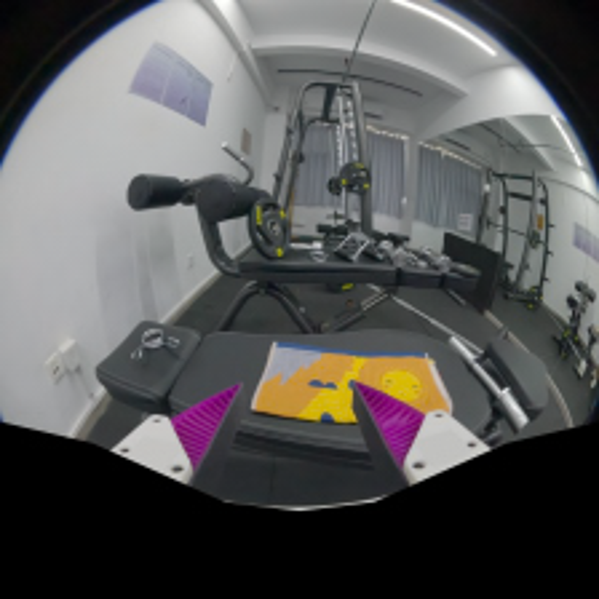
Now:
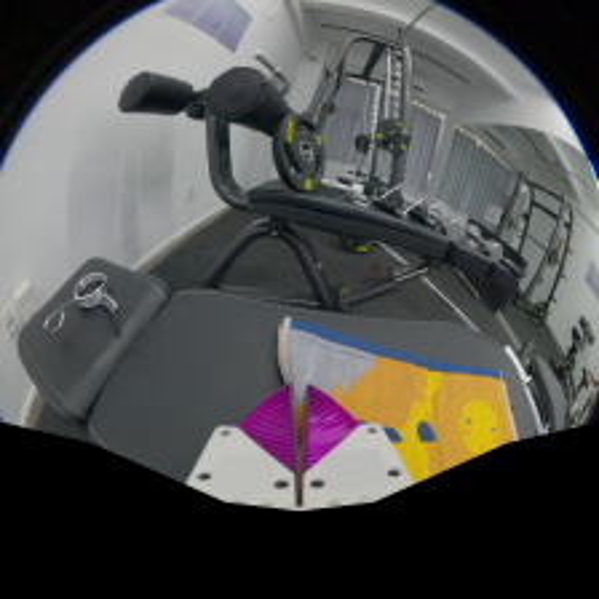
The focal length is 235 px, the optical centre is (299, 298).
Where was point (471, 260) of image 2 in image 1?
[421, 278]
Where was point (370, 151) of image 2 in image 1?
[342, 192]
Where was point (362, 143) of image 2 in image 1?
[334, 186]
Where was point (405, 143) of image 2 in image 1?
[367, 182]
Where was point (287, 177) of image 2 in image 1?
[263, 251]
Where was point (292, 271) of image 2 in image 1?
[286, 317]
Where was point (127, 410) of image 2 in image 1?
[190, 386]
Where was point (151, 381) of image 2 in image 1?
[201, 373]
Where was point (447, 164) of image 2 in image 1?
[418, 184]
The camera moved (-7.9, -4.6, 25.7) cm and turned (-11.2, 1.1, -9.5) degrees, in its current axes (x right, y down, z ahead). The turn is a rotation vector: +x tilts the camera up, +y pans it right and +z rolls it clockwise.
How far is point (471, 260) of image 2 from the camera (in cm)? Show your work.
Same point in image 1: (421, 278)
Lens distortion: too large to triangulate
Estimated depth: about 66.8 cm
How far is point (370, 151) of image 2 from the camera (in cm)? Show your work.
Same point in image 1: (342, 192)
Lens distortion: too large to triangulate
Estimated depth: about 279.1 cm
